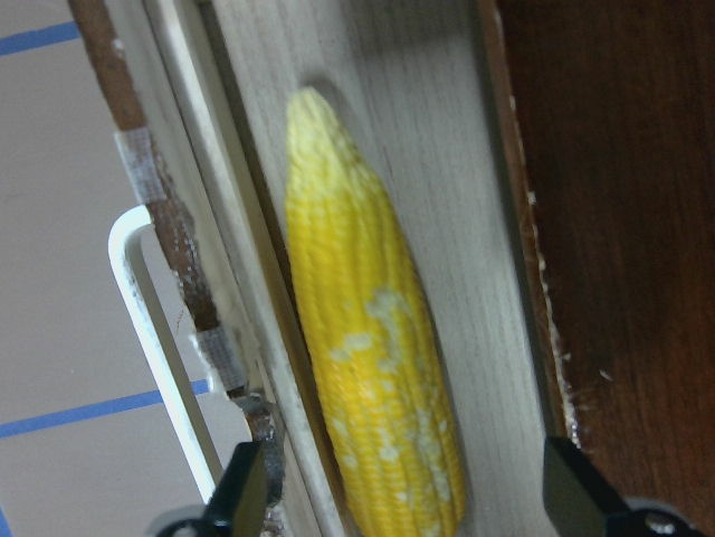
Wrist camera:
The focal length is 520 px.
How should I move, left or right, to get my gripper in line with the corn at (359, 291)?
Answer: left
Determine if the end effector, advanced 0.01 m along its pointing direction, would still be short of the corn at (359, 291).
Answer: Yes.
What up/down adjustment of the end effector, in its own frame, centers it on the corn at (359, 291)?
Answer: 0.048 m up.
